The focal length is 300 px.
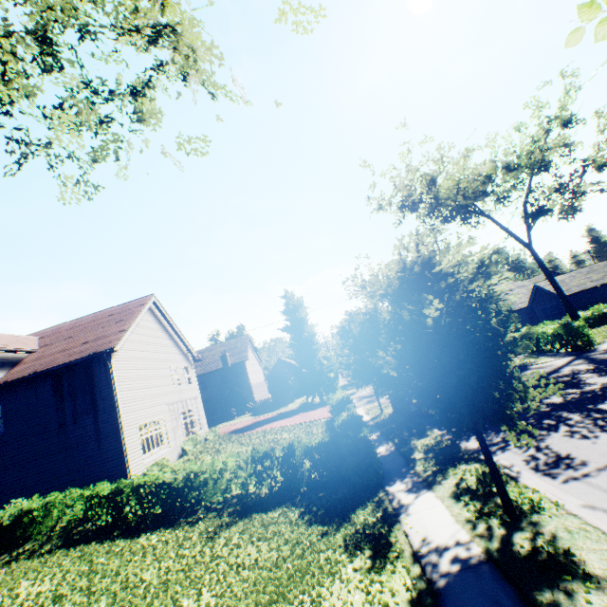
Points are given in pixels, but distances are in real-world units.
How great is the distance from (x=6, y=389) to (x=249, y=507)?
1553 cm

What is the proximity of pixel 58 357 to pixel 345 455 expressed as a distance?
1664 cm

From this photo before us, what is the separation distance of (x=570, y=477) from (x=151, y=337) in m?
21.7

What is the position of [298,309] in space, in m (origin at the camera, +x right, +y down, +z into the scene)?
(-0.65, 0.77, 38.00)

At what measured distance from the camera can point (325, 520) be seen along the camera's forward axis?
835cm

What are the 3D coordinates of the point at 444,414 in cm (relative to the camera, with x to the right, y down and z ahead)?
(335, 265, 722)

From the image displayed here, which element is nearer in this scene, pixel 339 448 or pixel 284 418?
pixel 339 448

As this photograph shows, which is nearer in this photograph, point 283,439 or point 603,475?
point 603,475

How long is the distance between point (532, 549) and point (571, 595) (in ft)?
3.11

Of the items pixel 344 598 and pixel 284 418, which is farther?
pixel 284 418

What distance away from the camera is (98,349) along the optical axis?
1634 centimetres

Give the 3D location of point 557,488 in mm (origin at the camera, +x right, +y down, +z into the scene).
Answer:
(5783, 4226, 6918)

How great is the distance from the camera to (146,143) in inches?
356

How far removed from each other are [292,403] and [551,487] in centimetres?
3297

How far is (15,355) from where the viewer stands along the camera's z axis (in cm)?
1794

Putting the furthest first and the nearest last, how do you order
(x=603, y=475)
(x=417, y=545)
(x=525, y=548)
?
(x=603, y=475), (x=417, y=545), (x=525, y=548)

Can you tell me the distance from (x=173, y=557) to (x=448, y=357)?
28.4 feet

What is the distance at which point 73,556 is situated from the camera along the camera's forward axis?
9328mm

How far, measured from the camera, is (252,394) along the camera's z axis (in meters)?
42.5

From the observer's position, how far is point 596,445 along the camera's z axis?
26.8 feet

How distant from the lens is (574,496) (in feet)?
21.3

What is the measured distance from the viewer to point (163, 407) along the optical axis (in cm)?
1955

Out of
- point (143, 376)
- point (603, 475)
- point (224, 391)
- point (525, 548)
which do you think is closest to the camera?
point (525, 548)
